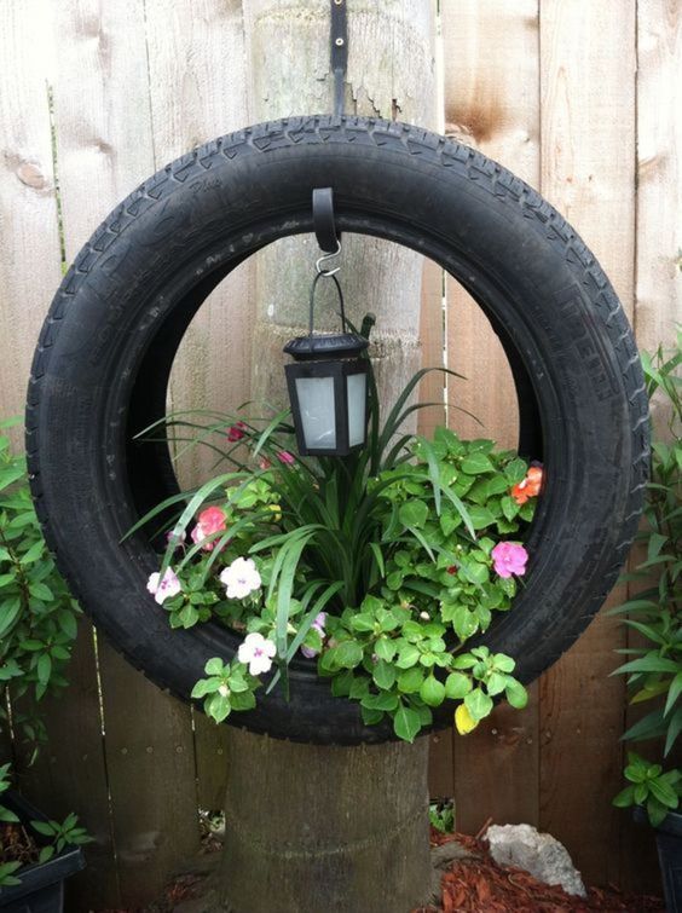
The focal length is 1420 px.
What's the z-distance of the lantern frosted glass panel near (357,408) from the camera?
1485 mm, roughly.
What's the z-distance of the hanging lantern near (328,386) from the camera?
1454 mm, roughly.
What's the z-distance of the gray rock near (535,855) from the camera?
1972 mm, roughly.
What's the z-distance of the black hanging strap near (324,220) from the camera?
1441 mm, roughly.
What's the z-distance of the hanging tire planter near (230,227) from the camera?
1465 mm, roughly.
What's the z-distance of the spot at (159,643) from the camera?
1538 mm, roughly.
